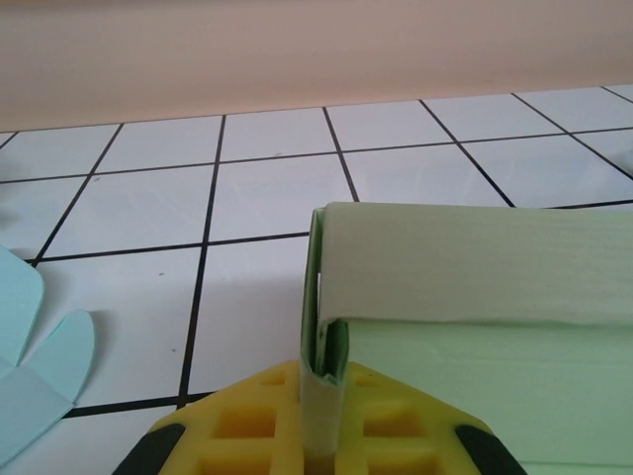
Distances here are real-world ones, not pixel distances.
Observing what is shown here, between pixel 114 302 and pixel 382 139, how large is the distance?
0.241 meters

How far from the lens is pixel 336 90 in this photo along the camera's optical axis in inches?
16.54

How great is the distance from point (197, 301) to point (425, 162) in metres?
0.200

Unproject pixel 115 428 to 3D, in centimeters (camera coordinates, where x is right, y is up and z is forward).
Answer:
(-7.9, -7.5, 15.3)

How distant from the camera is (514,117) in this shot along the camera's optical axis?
14.23 inches

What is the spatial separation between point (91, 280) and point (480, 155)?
28.6 centimetres

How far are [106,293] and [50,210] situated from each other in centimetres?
10.7

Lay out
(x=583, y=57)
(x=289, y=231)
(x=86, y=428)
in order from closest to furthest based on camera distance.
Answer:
(x=86, y=428), (x=289, y=231), (x=583, y=57)

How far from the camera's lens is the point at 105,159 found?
326mm

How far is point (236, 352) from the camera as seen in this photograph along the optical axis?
0.584 ft

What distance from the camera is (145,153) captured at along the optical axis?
0.331 m

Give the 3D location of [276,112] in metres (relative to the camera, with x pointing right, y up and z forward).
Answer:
(-0.038, 0.127, 0.390)

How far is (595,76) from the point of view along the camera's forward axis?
0.438 metres

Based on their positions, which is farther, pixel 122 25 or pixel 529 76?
pixel 529 76

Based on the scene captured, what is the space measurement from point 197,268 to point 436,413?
0.178 m

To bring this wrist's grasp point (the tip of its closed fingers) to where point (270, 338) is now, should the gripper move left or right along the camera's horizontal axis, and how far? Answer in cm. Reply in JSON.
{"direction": "left", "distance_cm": 2.2}

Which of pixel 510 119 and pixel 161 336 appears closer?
pixel 161 336

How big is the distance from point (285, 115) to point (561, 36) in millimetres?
308

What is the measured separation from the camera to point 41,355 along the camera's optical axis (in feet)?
0.582

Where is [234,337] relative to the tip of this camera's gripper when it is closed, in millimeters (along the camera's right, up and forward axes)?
(-39, -12, 91)

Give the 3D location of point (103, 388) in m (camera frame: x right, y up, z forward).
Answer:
(-0.091, -0.064, 0.166)

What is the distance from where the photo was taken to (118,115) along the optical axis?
1.311 ft

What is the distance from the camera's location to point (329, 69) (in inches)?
16.08

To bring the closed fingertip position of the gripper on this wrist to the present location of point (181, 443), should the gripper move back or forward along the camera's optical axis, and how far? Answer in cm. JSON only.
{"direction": "back", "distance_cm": 3.5}

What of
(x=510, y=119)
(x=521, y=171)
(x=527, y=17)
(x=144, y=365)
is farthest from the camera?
(x=527, y=17)

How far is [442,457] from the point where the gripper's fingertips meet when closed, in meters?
0.041

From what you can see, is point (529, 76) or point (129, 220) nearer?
point (129, 220)
